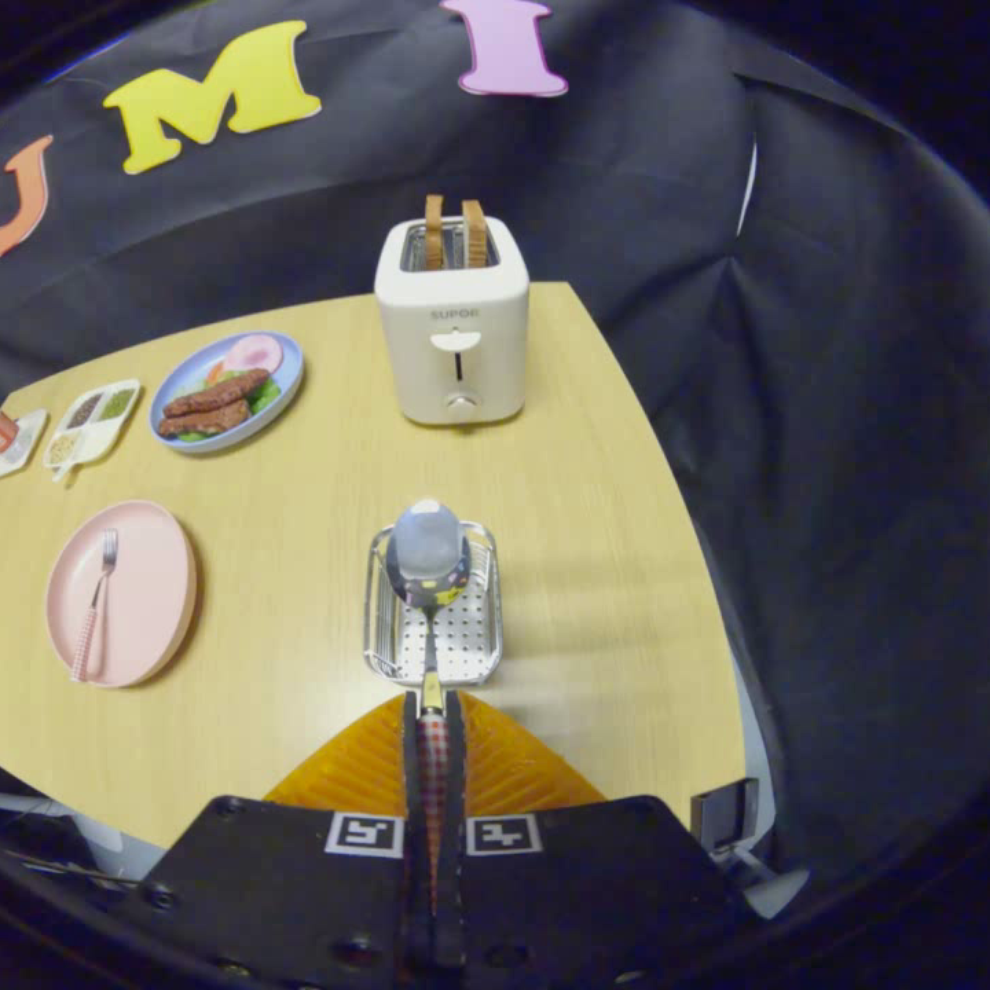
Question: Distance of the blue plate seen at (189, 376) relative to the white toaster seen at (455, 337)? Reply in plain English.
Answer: roughly 396 mm

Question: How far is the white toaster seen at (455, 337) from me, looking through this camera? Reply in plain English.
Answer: The depth is 324 mm.

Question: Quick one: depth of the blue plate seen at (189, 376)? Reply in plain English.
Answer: It's 495 mm away.

